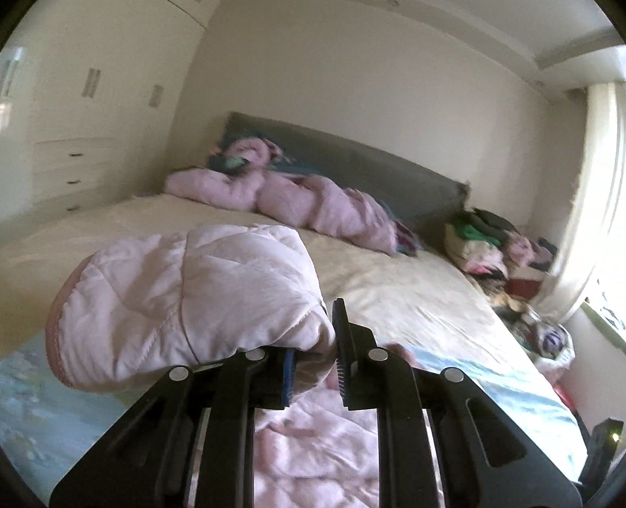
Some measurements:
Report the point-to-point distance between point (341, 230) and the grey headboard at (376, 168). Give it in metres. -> Straight line: 0.82 meters.
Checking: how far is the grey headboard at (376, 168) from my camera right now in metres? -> Somewhere near 1.80 meters.
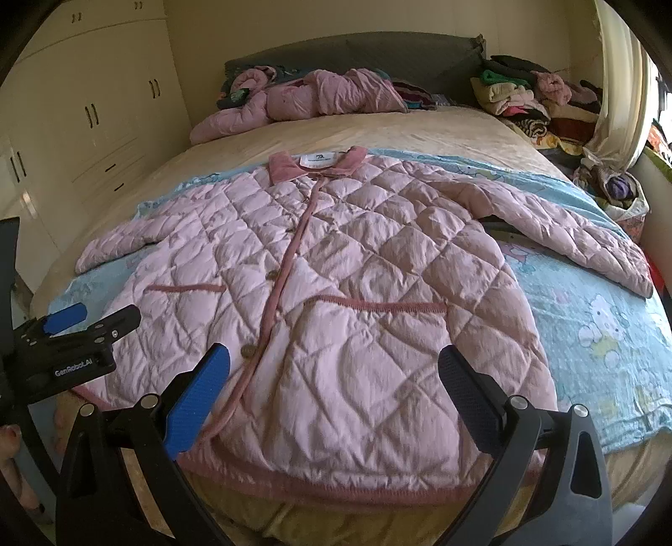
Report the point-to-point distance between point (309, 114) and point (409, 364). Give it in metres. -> Straight line: 1.45 meters.
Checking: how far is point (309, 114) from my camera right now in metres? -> Somewhere near 1.25 meters.
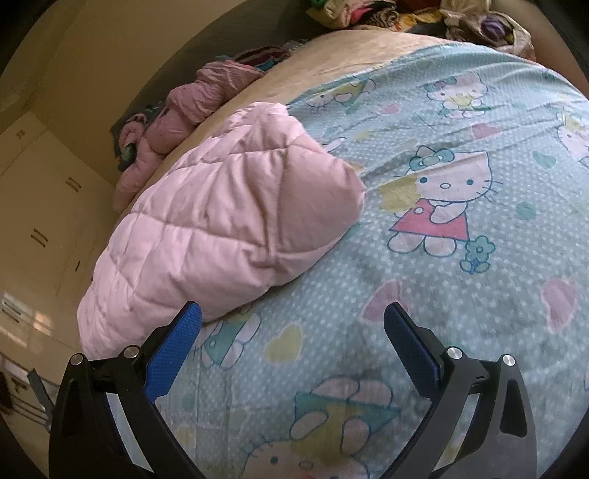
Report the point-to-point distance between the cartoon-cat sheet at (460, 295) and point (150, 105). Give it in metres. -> Straight line: 2.00 meters.
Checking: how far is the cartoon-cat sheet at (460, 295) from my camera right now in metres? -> Somewhere near 0.10 meters.
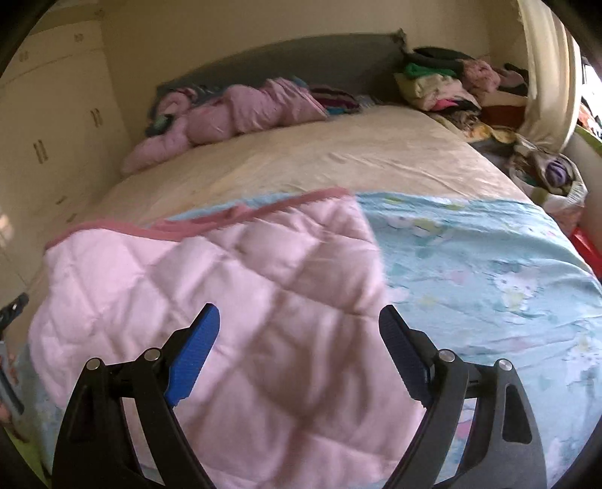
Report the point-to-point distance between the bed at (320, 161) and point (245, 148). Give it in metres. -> Straight line: 0.42 meters.
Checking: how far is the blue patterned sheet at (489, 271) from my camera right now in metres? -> Somewhere near 0.23 meters.
